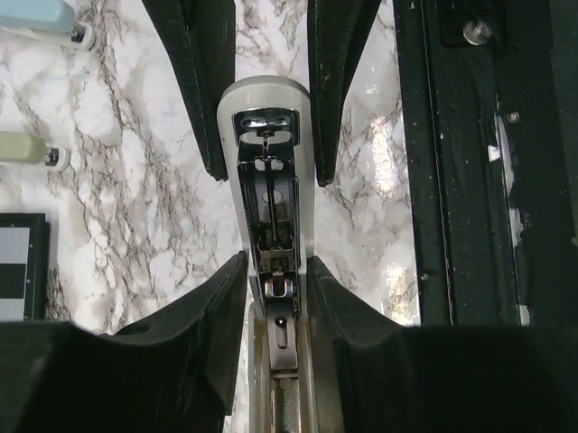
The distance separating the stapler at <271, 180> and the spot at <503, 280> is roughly 33 centimeters.
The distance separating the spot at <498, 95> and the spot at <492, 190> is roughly 10 centimeters.
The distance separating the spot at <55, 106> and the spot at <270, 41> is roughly 25 centimeters.
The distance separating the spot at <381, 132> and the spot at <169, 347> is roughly 35 centimeters.
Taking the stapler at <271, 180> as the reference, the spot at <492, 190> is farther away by 25 centimeters.
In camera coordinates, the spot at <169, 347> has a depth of 6 centimeters.
